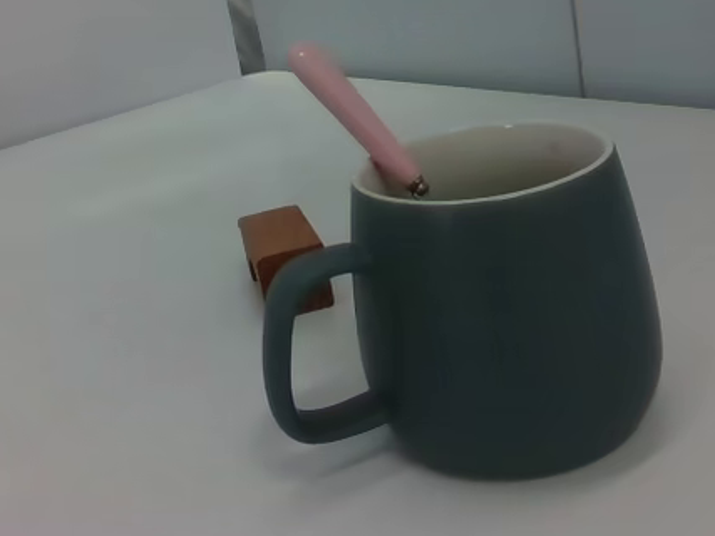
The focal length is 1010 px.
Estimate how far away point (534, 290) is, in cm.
27.4
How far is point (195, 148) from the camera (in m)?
0.757
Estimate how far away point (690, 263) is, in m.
0.416
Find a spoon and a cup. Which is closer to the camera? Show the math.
Spoon: at (354, 118), depth ≈ 32.0 cm
Cup: at (508, 315), depth ≈ 27.5 cm
Comparison: 27.5 < 32.0
Closer to the camera: cup
